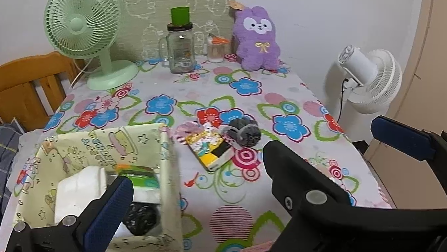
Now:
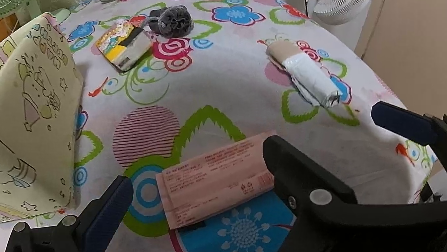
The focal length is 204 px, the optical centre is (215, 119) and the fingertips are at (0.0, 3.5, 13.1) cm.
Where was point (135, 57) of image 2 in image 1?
[221, 164]
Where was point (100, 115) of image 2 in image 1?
[197, 205]
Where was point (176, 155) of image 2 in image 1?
[251, 239]
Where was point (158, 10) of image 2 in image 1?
[235, 119]
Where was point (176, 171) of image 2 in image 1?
[252, 249]
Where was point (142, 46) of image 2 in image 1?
[228, 156]
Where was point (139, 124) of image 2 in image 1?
[226, 216]
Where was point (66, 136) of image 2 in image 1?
[175, 216]
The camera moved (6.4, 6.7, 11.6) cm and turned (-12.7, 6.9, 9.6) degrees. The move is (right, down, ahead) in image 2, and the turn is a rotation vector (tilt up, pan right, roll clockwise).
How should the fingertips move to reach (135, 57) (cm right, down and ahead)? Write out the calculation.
Match in image 1: (221, 164)
Lens distortion: too large to triangulate
Depth by eye ≈ 20.3 cm
Right of the camera ≈ -8.8 cm
Down from the camera ≈ -6.7 cm
From the fingertips = (right, down, depth) - fingertips = (-8.8, -6.7, 20.3) - (0.0, 3.5, 13.1) = (-8.8, -10.2, 7.2) cm
If I closed now, would that point be between the fingertips? no
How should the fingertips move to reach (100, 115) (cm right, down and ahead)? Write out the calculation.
Match in image 1: (197, 205)
Lens distortion: too large to triangulate
Depth by eye ≈ 16.9 cm
Right of the camera ≈ -10.8 cm
Down from the camera ≈ -0.4 cm
From the fingertips = (right, down, depth) - fingertips = (-10.8, -0.4, 16.9) - (0.0, 3.5, 13.1) = (-10.8, -3.9, 3.8) cm
If I closed now, would that point be between the fingertips? no
